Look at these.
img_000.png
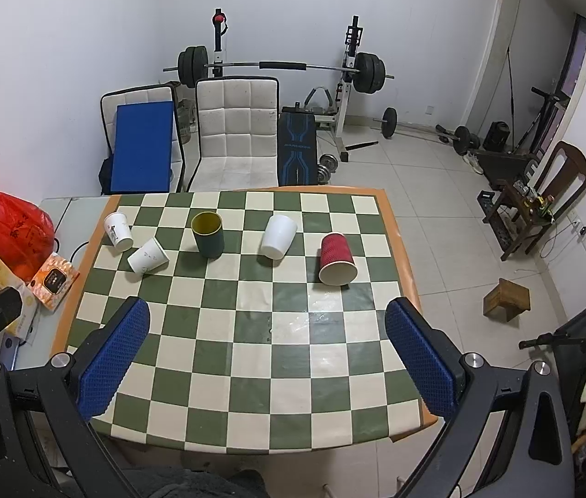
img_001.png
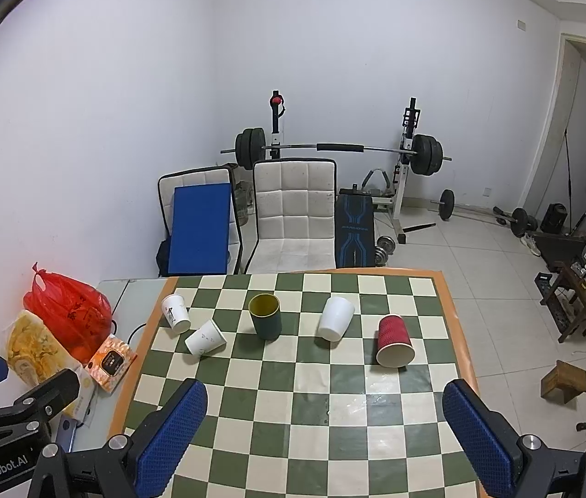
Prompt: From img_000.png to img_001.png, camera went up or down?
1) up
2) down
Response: 1) up

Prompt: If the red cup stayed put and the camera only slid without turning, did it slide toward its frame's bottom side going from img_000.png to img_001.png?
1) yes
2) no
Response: 2) no

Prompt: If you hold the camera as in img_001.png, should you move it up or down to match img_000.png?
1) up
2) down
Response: 2) down

